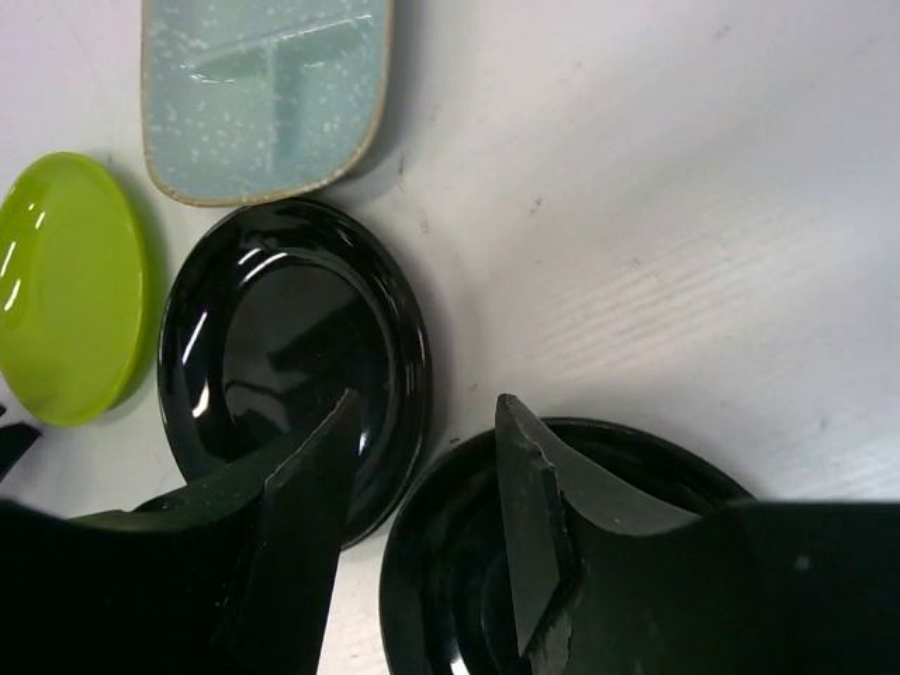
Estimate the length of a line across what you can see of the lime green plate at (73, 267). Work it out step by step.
Physical size ~ 15.1 cm
Edge pixels: (73, 153), (73, 423)
Apparent size = 423 - 153 = 270 px
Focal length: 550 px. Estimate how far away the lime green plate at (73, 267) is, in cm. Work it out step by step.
Depth = focal length * physical size / apparent size = 550 * 15.1 / 270 = 30.8 cm
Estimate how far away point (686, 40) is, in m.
0.170
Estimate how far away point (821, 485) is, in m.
0.157
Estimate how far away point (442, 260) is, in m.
0.212
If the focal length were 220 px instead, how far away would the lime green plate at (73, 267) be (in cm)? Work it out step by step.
Depth = focal length * physical size / apparent size = 220 * 15.1 / 270 = 12.3 cm
